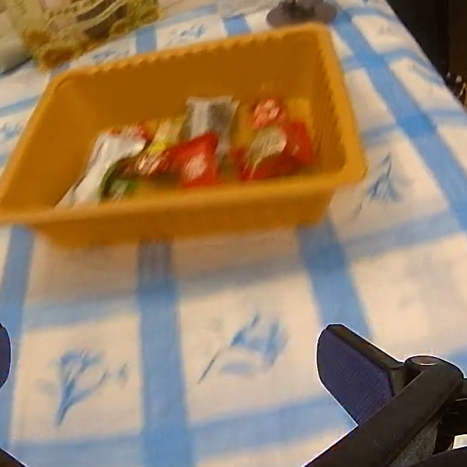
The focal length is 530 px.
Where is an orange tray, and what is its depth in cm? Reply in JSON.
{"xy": [293, 63], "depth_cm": 46.9}
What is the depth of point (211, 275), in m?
0.372
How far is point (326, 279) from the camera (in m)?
0.341
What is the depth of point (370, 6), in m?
0.591
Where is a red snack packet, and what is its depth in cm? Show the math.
Position in the image: (194, 159)
Edge pixels: (171, 163), (216, 157)
Size in pixels = sqrt((216 - 171)^2 + (163 - 157)^2) = 45 px
True size ≈ 3.8 cm
Depth = focal length * true size / size in pixels = 530 * 3.8 / 45 = 44.8 cm
